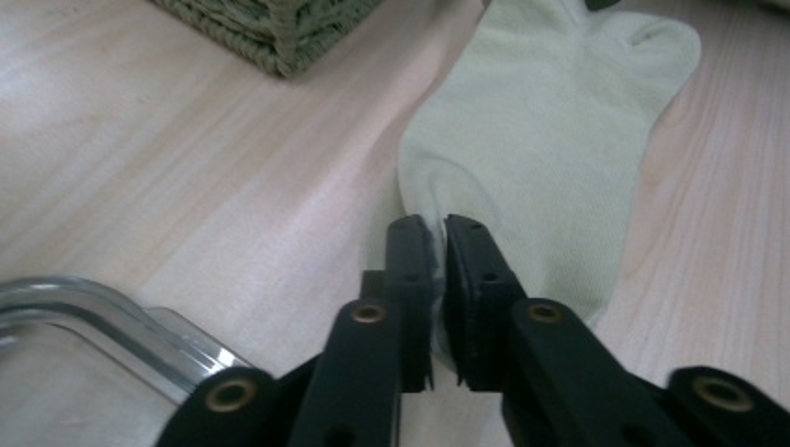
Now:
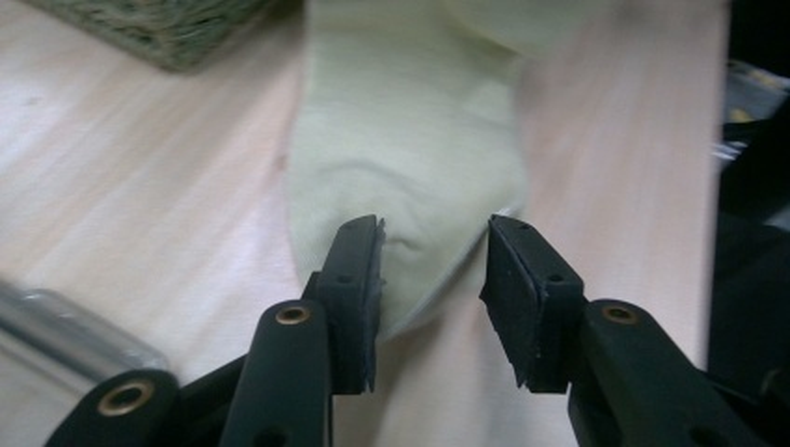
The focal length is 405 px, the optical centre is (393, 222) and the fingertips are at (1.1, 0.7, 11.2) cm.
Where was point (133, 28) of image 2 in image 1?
[249, 32]
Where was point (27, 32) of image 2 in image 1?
[136, 25]
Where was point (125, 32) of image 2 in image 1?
[240, 35]
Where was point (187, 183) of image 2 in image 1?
[299, 199]
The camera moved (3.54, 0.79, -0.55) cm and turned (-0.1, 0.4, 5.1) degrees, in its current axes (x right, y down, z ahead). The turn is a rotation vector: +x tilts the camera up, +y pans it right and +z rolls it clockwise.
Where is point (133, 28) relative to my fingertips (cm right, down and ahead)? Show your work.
Match in image 1: (249, 32)
Lens distortion: small
With the camera's turn undone = (249, 32) rotated by (0.1, -0.4, -5.1) degrees = (229, 44)
Parallax in x = 229 − 133 = 96 px
Pixels from centre = 229 − 393 = -164 px
Depth = (focal length × move right − pixels from centre × move ahead) ÷ parallax = (405 × 3.54 − (-164) × (-0.55)) ÷ 96 = (1433.7 − 90.2) ÷ 96 = 1343.5 ÷ 96 = 14.0 cm
Right of the camera = (x − centre x) × depth ÷ focal length = (133 − 393) × 14.0 ÷ 405 = -9.0 cm
Down from the camera = (y − centre y) × depth ÷ focal length = (28 − 222) × 14.0 ÷ 405 = -6.7 cm
Offset = (right, down, depth) − fingertips = (-9.0, -6.7, 14.0) − (1.1, 0.7, 11.2) = (-10.1, -7.4, 2.8) cm
Is that point where the fingertips would close? no
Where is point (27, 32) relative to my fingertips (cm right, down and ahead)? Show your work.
Match in image 1: (136, 25)
Lens distortion: small
With the camera's turn undone = (136, 25) rotated by (0.1, -0.4, -5.1) degrees = (115, 47)
Parallax in x = 115 − 27 = 88 px
Pixels from centre = 115 − 393 = -278 px
Depth = (focal length × move right − pixels from centre × move ahead) ÷ parallax = (405 × 3.54 − (-278) × (-0.55)) ÷ 88 = (1433.7 − 152.9) ÷ 88 = 1280.8 ÷ 88 = 14.6 cm
Right of the camera = (x − centre x) × depth ÷ focal length = (27 − 393) × 14.6 ÷ 405 = -13.2 cm
Down from the camera = (y − centre y) × depth ÷ focal length = (32 − 222) × 14.6 ÷ 405 = -6.8 cm
Offset = (right, down, depth) − fingertips = (-13.2, -6.8, 14.6) − (1.1, 0.7, 11.2) = (-14.3, -7.5, 3.4) cm
Is that point where the fingertips would close? no
